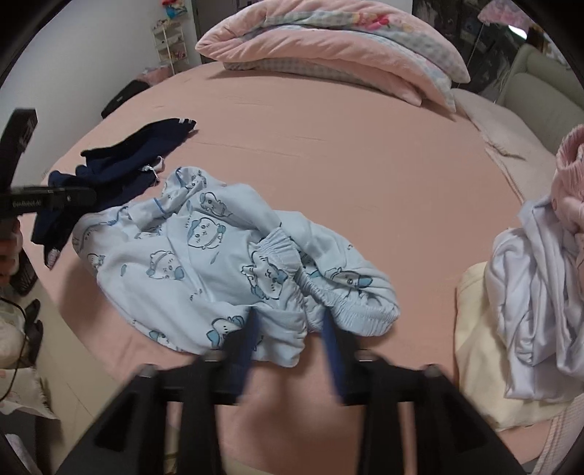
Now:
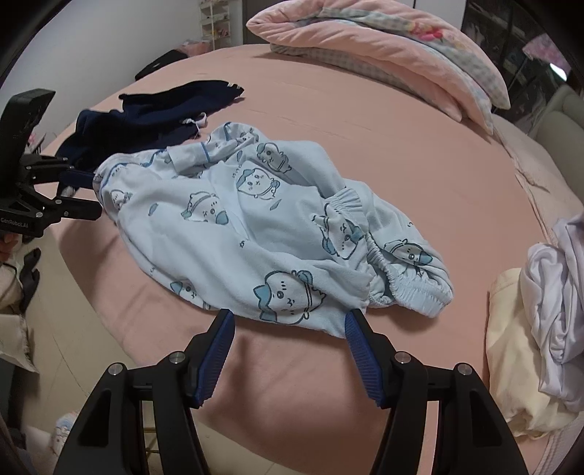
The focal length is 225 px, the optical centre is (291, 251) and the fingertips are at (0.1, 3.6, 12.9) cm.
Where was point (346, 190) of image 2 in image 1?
[276, 231]
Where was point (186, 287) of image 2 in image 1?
[161, 334]
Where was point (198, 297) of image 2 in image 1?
[171, 343]
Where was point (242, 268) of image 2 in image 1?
[195, 317]
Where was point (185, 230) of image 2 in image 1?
[150, 289]
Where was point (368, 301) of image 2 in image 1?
[305, 332]
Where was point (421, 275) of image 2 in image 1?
[361, 298]
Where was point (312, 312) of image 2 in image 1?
[259, 346]
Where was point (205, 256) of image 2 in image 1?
[166, 310]
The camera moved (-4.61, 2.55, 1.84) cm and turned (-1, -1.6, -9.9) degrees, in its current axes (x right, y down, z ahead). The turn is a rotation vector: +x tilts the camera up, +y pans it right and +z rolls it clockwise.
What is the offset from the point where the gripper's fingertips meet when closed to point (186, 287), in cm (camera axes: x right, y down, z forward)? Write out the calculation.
In image 1: (161, 334)
Lens distortion: too large to triangulate
Depth by eye ≈ 15.8 cm
Right of the camera ≈ -8.1 cm
Down from the camera ≈ 2.8 cm
From the fingertips = (right, down, depth) − fingertips = (-8.1, 2.8, 15.8) − (0.1, 3.6, 12.9) = (-8.2, -0.8, 2.9) cm
Is that point where the fingertips would close? no
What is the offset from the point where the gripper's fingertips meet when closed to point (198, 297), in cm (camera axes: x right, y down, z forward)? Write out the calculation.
In image 1: (171, 343)
Lens distortion: too large to triangulate
Depth by eye ≈ 15.5 cm
Right of the camera ≈ -6.9 cm
Down from the camera ≈ 3.5 cm
From the fingertips = (right, down, depth) − fingertips = (-6.9, 3.5, 15.5) − (0.1, 3.6, 12.9) = (-7.0, -0.1, 2.6) cm
Is that point where the fingertips would close? no
